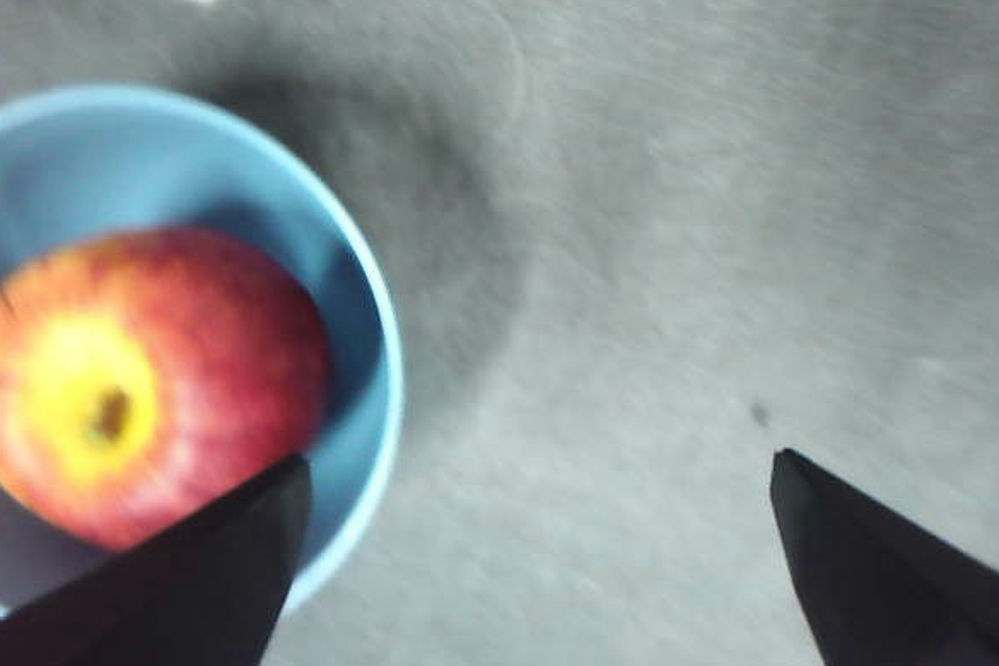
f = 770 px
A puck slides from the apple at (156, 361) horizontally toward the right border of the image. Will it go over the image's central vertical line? yes
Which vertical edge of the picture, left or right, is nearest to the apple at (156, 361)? left
